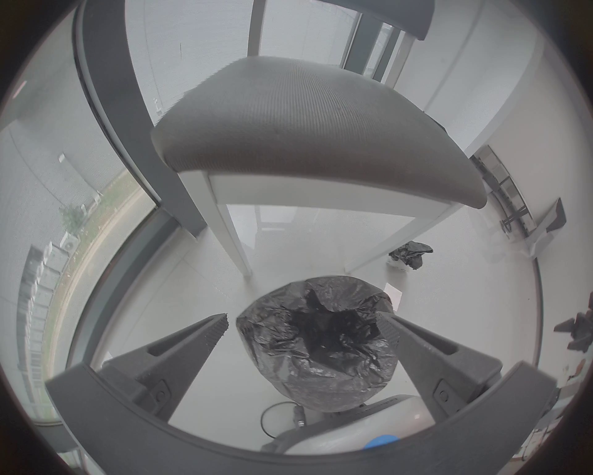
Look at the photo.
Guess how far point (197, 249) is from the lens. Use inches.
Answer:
18.4 in.
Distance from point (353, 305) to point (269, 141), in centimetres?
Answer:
26.3 cm.
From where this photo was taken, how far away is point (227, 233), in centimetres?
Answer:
21.3 cm.
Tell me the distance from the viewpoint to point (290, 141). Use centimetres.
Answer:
8.7 cm.
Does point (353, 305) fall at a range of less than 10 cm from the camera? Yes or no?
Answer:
No.
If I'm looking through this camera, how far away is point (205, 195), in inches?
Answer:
5.1 in.
